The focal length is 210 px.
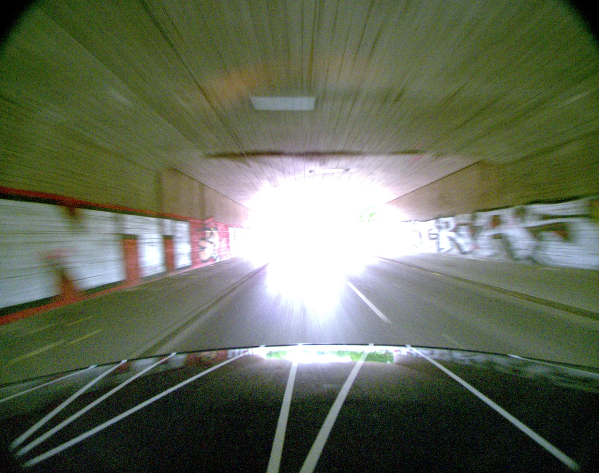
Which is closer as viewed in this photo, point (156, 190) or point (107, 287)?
point (107, 287)

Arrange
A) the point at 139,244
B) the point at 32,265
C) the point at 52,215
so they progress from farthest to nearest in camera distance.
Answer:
1. the point at 139,244
2. the point at 52,215
3. the point at 32,265

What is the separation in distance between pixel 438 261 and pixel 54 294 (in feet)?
46.8

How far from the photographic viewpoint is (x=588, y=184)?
6.17 m

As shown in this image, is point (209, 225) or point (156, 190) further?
point (209, 225)

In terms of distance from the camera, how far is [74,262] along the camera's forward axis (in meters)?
5.09

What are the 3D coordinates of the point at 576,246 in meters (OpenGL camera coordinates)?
(8.52, -0.22, -6.50)

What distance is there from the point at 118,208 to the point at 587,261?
14177 mm

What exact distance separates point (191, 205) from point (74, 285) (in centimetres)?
620

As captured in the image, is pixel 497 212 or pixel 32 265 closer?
pixel 32 265

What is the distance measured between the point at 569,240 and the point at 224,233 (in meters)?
16.1

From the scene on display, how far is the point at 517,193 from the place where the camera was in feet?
27.1

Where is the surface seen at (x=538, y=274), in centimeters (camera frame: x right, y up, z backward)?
(792, -118, -700)

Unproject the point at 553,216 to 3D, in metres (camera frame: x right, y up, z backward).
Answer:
(8.49, 0.76, -7.06)

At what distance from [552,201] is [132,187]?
46.1 feet

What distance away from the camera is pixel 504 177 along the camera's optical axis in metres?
8.70

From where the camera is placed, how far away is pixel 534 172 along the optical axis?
24.8 feet

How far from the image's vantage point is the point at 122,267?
6.46m

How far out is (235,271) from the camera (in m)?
10.2

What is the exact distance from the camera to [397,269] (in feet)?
32.1

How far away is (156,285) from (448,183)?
1525 cm

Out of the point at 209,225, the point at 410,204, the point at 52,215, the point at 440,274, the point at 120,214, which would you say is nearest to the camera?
the point at 52,215

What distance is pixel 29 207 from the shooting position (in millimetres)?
4310
